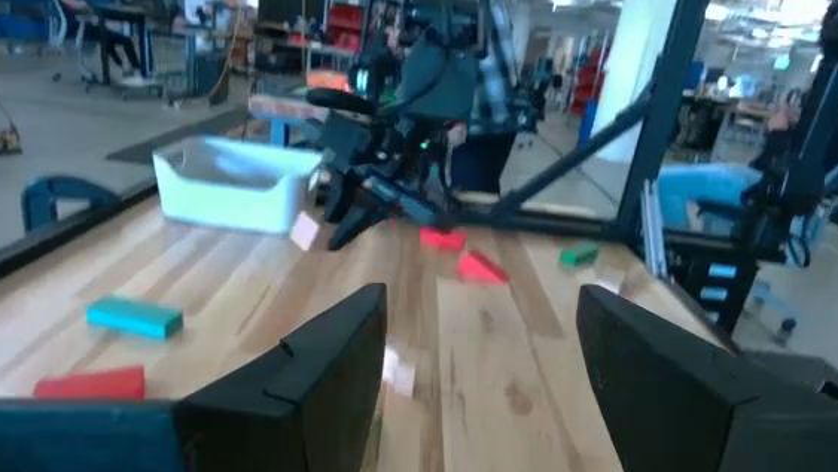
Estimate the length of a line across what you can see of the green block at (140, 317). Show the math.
Real size ≈ 7.7 cm
Edge pixels: (89, 307), (180, 326)
Size in pixels = √((180 − 89)² + (326 − 307)²) = 93 px
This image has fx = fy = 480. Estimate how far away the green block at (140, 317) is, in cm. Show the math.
Depth = focal length × real size / size in pixels = 480 × 7.7 / 93 = 39.7 cm
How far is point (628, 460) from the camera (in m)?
0.085
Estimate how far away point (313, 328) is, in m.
0.080
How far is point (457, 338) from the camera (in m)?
0.471
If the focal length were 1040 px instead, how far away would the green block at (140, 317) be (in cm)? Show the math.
Depth = focal length × real size / size in pixels = 1040 × 7.7 / 93 = 86.1 cm
